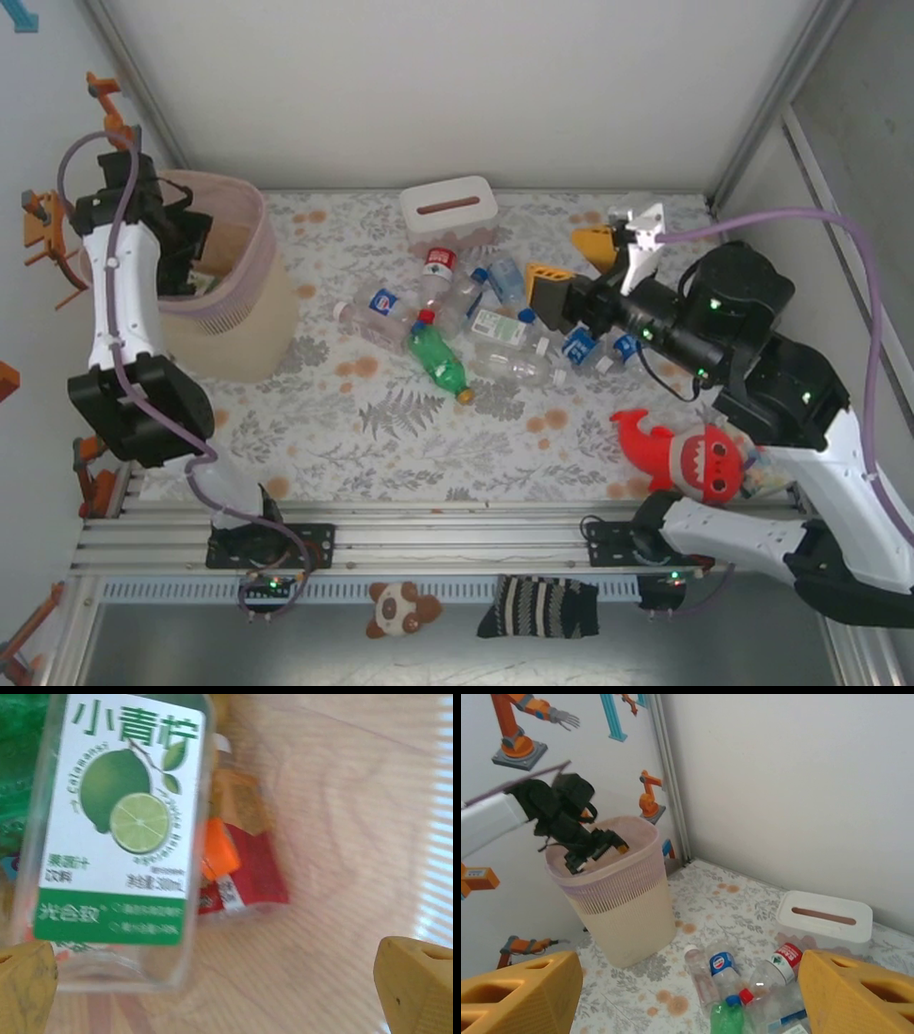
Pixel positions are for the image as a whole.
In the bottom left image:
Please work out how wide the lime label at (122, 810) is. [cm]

5.2 cm

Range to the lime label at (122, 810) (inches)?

5.3 in

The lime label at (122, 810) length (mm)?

90 mm

